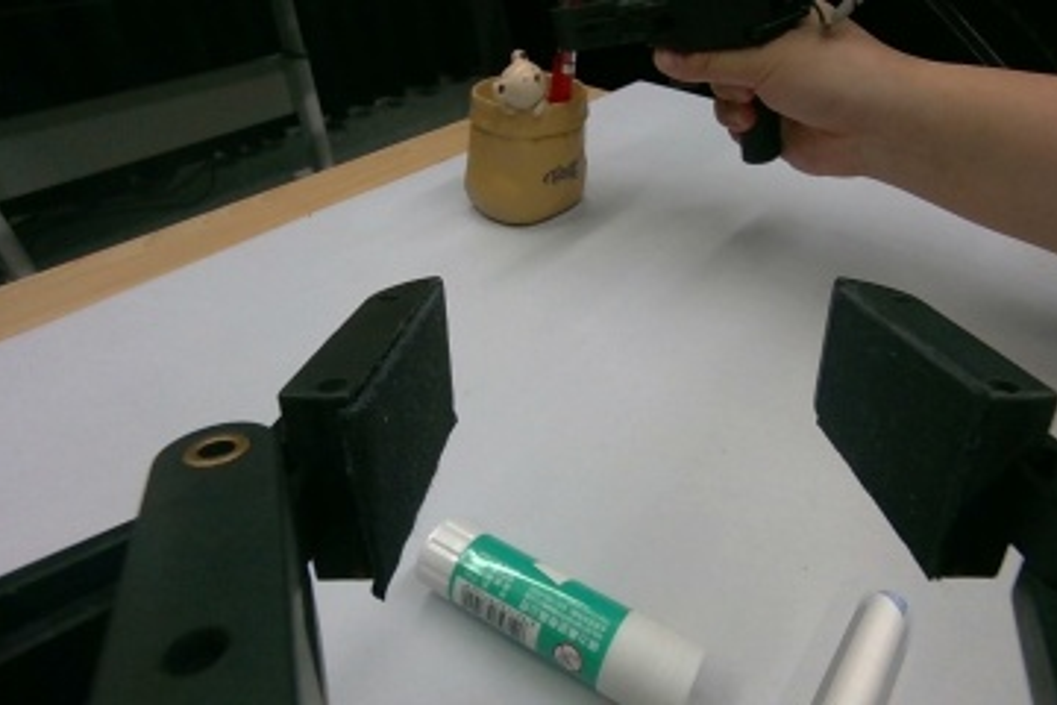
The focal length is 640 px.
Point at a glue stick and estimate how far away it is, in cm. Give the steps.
Location: (591, 635)
Endpoints: (539, 653), (579, 581)
Span in the image = sqrt((579 - 539)^2 + (653 - 581)^2) = 82 px
Actual span ≈ 2.4 cm
Depth = focal length * actual span / span in the image = 640 * 2.4 / 82 = 18.7 cm
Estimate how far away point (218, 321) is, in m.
0.340
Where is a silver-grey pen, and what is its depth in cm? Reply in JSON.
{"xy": [864, 668], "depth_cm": 20.3}
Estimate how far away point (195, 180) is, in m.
1.920
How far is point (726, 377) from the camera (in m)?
0.316
